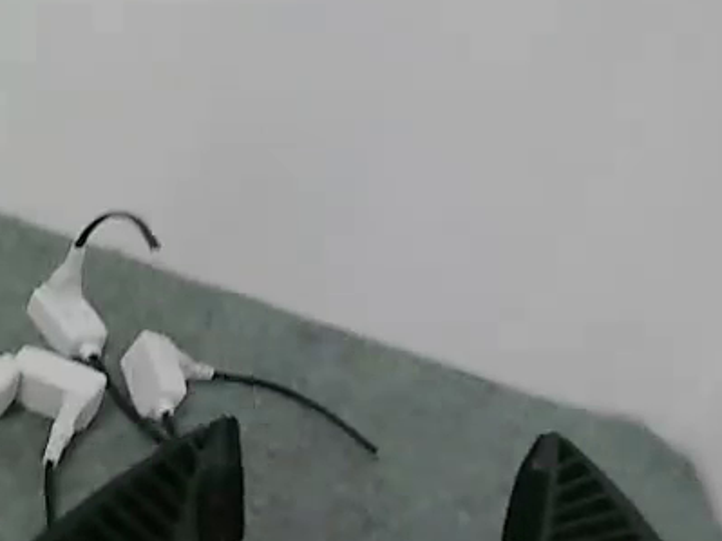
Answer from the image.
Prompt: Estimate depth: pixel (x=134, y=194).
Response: 597 mm or so.

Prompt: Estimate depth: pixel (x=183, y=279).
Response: 589 mm or so.

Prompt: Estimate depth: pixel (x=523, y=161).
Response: 604 mm or so.

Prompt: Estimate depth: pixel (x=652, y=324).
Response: 692 mm or so.

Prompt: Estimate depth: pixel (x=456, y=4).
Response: 542 mm or so.

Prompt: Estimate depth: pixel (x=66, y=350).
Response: 459 mm or so.

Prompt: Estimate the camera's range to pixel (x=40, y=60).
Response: It's roughly 543 mm from the lens.

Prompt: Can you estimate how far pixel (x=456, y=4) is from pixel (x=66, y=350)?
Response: About 329 mm.

